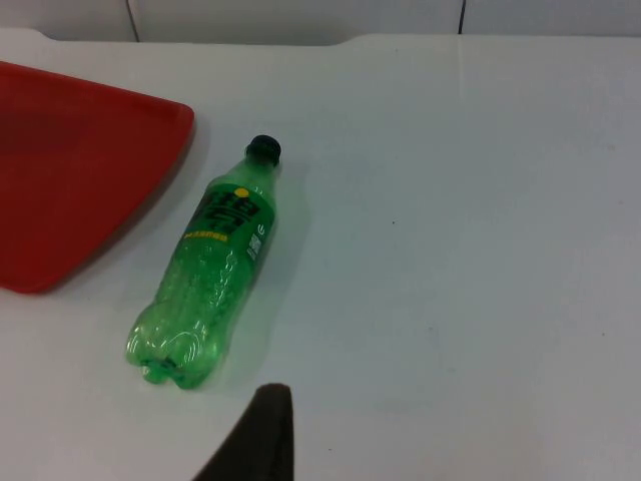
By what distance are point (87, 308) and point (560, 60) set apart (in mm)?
553

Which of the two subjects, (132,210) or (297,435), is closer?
(297,435)

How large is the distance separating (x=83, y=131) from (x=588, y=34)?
0.574 m

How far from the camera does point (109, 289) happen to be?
49.5cm

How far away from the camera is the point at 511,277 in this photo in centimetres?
48.6

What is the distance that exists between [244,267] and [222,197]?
0.060 metres

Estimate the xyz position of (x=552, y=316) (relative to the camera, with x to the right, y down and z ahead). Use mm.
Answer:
(174, 43, 460)

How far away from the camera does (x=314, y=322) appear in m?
0.465

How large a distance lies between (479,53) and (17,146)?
1.650ft

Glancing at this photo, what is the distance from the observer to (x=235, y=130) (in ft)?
2.046

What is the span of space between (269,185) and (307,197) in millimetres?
47

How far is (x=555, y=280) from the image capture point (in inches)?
18.96

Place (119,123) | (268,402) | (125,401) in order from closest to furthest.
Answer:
(268,402), (125,401), (119,123)

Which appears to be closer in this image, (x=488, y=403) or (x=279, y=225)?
(x=488, y=403)

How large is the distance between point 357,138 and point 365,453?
32.3 cm

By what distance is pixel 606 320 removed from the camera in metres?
0.456

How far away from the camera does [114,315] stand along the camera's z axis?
47.8 cm

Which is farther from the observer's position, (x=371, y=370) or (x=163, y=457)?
(x=371, y=370)

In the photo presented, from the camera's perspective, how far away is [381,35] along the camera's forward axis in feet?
2.399

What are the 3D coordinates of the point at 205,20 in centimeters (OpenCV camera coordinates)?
(-13.6, -28.5, 73.8)

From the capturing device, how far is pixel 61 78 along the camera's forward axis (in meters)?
0.674

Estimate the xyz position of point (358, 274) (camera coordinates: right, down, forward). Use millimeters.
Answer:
(31, 13, 494)

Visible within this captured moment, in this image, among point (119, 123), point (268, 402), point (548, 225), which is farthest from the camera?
point (119, 123)
